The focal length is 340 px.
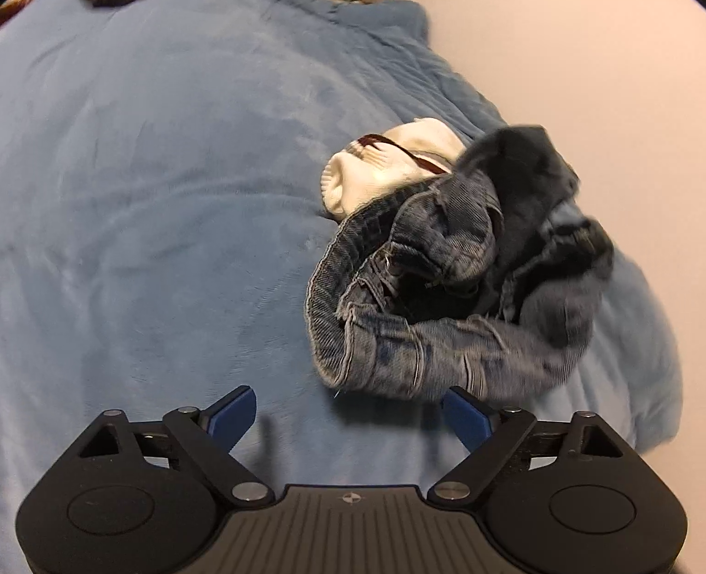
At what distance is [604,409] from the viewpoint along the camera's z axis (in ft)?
0.94

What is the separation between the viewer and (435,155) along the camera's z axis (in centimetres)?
28.0

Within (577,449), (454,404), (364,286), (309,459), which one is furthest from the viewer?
(364,286)

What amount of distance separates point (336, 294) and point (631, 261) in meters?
0.56

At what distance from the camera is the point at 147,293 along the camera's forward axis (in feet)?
0.60

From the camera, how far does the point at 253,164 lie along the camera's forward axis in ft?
0.83

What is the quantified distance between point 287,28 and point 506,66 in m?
0.64

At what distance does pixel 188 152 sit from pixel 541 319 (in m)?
0.31

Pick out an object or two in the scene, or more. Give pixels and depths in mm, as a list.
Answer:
- cream knitted garment [385, 170]: 264 mm
- crumpled denim jeans [449, 285]: 218 mm
- blue duvet [136, 230]: 195 mm

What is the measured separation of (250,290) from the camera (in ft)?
0.67

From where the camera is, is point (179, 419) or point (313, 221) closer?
point (179, 419)

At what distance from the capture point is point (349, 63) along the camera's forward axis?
0.66m

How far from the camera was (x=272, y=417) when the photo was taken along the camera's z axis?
17.5 cm

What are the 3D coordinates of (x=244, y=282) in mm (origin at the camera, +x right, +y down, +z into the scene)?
(-67, -3, 205)

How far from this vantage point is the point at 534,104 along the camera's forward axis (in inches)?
29.03

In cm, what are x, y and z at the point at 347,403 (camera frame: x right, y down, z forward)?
(-0.3, 6.8, 19.2)

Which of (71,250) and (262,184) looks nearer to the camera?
(71,250)

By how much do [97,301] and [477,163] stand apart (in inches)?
10.34
